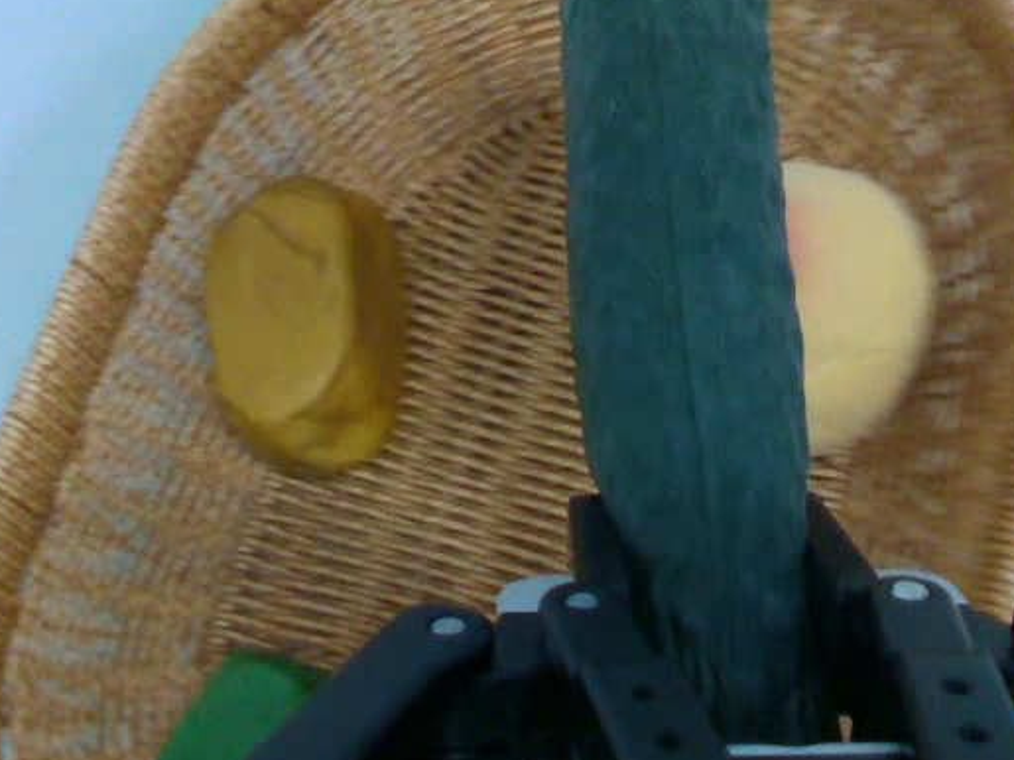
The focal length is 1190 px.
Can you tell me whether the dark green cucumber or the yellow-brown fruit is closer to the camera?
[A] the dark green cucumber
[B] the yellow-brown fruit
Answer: [A]
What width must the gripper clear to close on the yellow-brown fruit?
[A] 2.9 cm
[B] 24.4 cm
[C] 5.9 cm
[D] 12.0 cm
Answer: [C]
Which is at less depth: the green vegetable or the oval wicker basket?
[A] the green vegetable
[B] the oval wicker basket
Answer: [A]
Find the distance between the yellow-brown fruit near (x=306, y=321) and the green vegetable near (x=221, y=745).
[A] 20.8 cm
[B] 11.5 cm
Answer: [B]
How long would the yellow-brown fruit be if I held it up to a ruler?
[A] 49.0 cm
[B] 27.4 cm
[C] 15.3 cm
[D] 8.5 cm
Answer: [D]
